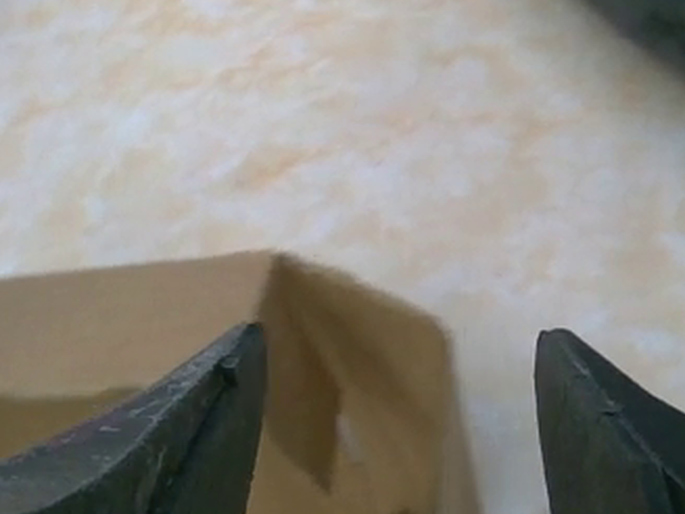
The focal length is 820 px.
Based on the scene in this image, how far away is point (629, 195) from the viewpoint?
0.435m

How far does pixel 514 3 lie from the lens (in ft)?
1.748

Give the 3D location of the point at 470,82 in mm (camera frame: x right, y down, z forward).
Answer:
(80, -109, 504)

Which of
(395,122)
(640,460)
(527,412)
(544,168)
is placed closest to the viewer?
(640,460)

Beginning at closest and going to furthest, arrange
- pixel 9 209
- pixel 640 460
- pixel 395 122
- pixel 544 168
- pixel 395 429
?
pixel 640 460 → pixel 395 429 → pixel 544 168 → pixel 395 122 → pixel 9 209

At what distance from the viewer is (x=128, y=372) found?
0.719ft

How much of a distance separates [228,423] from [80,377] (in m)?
0.109

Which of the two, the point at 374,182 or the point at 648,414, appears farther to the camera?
the point at 374,182

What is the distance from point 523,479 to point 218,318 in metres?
0.200

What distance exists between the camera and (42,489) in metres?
0.081

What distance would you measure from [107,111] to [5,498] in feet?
1.709

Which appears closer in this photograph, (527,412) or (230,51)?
(527,412)

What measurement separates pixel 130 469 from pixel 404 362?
166 millimetres

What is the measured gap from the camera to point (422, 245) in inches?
17.75

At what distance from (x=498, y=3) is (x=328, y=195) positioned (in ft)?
0.593

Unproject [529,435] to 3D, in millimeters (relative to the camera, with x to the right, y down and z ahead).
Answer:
(88, 84, 381)

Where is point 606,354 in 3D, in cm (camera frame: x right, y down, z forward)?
(12.9, 4.8, 39.2)

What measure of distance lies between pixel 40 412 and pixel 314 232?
0.264 metres

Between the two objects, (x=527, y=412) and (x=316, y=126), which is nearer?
(x=527, y=412)

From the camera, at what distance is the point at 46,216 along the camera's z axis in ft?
1.740

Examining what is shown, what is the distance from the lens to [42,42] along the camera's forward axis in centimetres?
62.7

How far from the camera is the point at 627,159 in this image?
1.468ft

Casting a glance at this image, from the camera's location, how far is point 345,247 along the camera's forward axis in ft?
1.517
